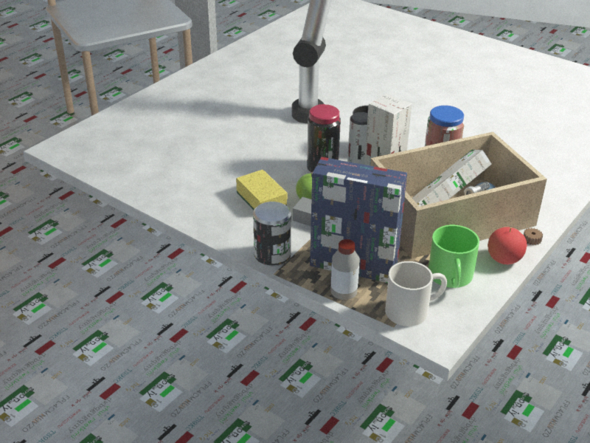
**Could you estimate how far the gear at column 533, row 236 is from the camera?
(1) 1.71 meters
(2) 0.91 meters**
(1)

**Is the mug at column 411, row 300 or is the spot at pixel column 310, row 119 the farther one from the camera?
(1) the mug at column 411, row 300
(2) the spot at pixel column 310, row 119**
(2)

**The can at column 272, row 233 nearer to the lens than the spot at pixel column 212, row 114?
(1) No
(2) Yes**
(2)

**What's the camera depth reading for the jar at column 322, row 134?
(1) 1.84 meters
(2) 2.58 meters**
(1)

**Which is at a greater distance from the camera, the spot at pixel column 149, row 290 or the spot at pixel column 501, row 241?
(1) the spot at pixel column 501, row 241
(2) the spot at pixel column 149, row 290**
(2)

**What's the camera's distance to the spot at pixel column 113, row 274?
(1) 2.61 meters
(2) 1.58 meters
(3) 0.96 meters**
(1)

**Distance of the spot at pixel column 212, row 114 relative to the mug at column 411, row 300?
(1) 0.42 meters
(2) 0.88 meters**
(2)

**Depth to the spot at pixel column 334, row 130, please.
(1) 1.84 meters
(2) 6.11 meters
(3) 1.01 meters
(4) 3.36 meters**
(1)

